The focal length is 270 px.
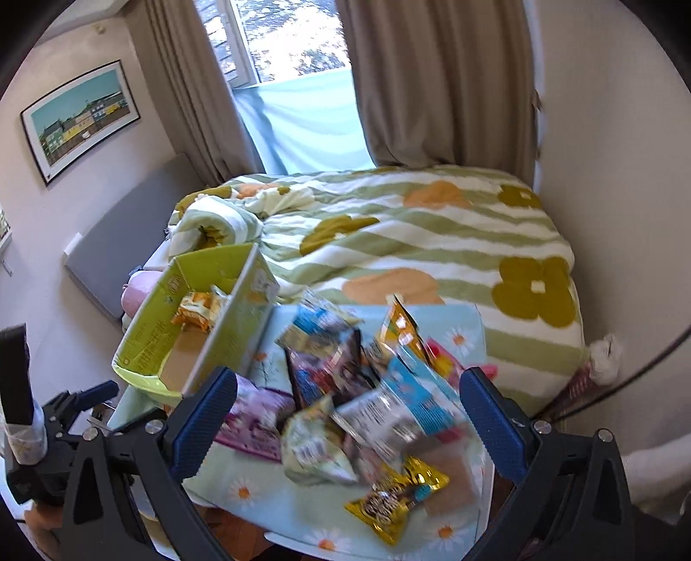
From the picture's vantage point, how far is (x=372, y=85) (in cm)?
93.7

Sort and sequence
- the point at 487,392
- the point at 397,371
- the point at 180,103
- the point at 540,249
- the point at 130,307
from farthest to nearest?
the point at 180,103 → the point at 130,307 → the point at 540,249 → the point at 397,371 → the point at 487,392

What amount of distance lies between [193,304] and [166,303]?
8.0 centimetres

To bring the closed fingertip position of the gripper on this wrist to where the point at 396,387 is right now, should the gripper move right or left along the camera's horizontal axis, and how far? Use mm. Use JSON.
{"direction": "right", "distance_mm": 47}

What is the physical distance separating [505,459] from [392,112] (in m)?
1.335

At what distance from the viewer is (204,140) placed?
4.021ft

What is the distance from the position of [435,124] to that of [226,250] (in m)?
1.105

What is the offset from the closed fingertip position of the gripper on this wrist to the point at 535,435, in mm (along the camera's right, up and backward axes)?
(59, -8, 71)

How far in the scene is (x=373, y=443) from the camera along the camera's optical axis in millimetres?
228

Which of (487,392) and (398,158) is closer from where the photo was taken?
(487,392)

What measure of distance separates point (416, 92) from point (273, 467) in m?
1.372

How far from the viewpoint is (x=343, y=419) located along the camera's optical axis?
0.260 metres

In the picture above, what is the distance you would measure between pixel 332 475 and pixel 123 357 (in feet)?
1.416

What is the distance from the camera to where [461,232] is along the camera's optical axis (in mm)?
767

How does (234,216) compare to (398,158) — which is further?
(398,158)

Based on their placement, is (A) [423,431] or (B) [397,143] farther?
(B) [397,143]

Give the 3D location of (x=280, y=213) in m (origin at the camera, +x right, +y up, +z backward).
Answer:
(-0.275, 0.334, -1.052)

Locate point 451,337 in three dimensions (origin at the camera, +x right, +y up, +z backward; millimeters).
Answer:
(158, -66, -376)

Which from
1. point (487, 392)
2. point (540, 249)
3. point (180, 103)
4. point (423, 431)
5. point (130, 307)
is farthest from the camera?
point (180, 103)

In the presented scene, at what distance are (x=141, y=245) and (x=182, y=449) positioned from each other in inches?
56.83

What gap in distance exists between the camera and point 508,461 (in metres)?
0.063

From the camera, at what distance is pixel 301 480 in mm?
261

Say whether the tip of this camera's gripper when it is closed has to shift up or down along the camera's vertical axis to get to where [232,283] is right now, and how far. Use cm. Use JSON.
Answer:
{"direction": "up", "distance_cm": 5.8}

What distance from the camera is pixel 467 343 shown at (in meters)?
0.361

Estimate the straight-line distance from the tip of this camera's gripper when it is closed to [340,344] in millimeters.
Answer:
188

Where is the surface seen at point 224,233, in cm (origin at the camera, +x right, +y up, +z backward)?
(-35.2, 17.3, -69.5)

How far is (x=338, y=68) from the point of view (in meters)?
0.995
